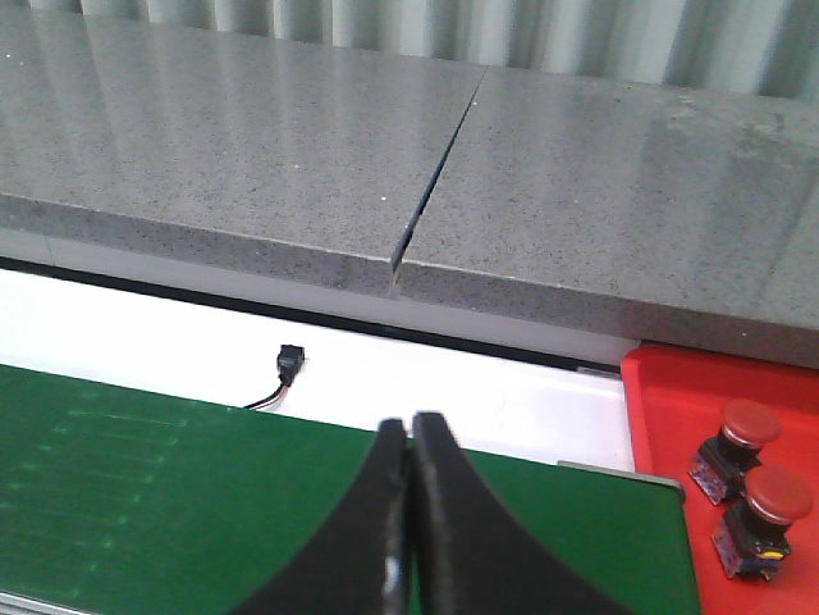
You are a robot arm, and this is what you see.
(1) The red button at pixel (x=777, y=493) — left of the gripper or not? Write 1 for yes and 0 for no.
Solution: 0
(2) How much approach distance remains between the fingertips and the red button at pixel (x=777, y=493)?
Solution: 219 millimeters.
